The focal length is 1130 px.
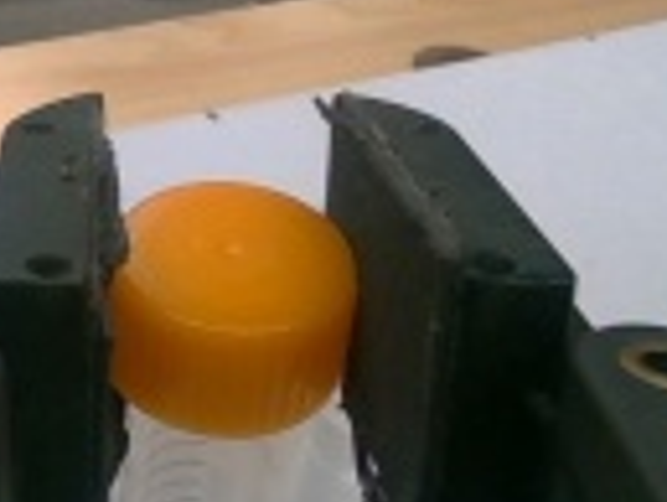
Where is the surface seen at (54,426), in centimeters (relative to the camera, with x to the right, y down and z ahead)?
(-2.0, 1.3, 7.9)

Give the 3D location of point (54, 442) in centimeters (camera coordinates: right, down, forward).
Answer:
(-2.0, 1.4, 8.0)

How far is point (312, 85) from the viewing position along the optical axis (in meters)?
0.498

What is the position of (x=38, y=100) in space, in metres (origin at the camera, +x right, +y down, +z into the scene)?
(-0.121, -0.061, 0.447)

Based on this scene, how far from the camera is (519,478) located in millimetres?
86

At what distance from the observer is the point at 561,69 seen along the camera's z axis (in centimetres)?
51.0

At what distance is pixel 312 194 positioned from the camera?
1.325 ft

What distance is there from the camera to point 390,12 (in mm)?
564

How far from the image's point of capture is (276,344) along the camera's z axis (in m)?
0.094

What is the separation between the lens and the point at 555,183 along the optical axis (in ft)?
1.447

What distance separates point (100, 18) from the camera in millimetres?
1826

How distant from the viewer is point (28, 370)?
0.078 m
